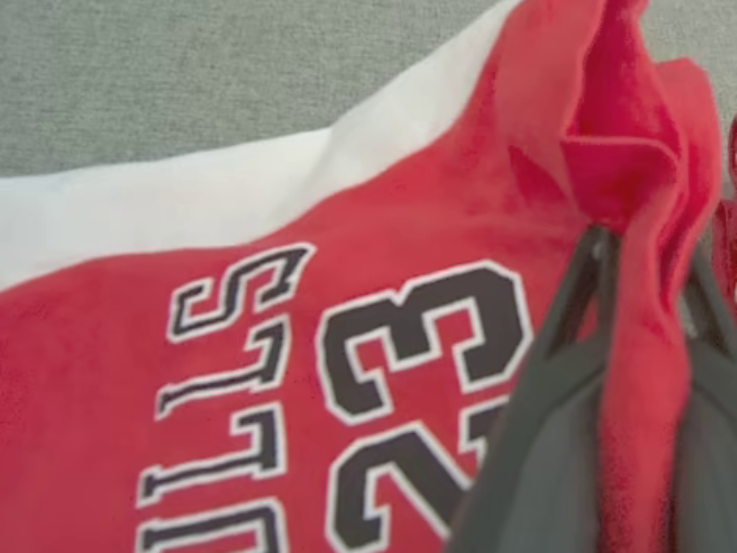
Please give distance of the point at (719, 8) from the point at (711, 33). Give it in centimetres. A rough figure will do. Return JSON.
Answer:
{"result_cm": 2}
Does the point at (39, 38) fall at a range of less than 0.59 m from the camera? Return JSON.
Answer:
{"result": true}
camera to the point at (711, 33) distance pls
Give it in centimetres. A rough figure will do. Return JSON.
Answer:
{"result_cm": 28}
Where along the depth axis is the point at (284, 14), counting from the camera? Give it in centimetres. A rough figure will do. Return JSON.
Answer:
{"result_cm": 27}
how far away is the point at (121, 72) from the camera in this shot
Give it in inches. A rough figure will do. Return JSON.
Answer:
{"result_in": 10}
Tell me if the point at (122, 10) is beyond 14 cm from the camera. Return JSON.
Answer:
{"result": true}
